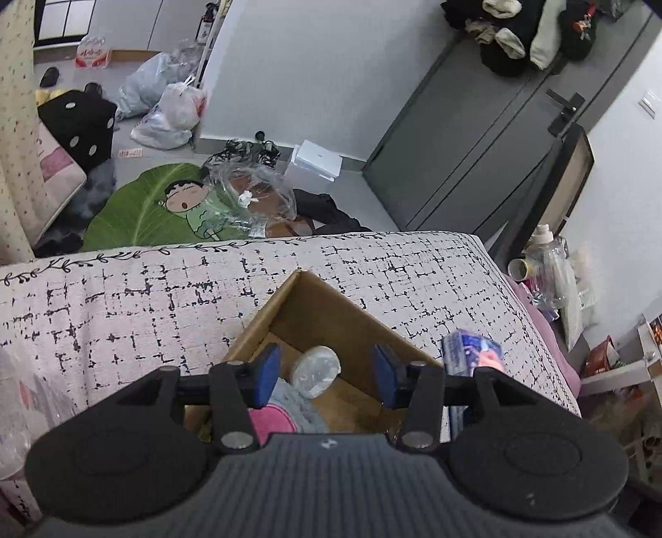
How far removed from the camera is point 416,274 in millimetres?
445

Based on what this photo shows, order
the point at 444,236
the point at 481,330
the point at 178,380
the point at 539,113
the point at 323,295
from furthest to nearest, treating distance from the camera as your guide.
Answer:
the point at 539,113
the point at 444,236
the point at 481,330
the point at 323,295
the point at 178,380

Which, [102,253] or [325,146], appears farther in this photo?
[325,146]

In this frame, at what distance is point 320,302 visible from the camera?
0.242 m

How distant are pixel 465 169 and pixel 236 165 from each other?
0.907m

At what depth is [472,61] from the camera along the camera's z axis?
3.252 ft

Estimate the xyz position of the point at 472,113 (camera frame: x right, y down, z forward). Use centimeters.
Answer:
(61.0, -68.8, 106.2)

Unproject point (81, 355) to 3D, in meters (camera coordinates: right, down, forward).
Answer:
(-0.203, 0.065, 0.186)

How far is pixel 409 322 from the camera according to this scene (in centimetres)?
38.1

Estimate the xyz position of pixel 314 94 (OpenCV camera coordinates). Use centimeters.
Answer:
(-5.6, -75.6, 111.8)

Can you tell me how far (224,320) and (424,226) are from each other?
1.226 metres

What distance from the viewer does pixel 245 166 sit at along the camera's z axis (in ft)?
3.243

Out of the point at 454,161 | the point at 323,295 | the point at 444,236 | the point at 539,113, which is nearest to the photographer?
the point at 323,295

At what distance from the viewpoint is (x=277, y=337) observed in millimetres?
288

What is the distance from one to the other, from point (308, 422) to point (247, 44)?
1.153 m

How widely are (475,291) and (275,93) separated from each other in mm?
1043

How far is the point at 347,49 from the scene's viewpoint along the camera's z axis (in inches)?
38.53

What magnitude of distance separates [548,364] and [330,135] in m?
1.275

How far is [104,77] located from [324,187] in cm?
151.0

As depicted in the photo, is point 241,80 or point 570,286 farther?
point 241,80

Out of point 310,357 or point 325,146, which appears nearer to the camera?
point 310,357

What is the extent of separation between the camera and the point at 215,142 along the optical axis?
1.091 m

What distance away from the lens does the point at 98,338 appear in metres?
0.197
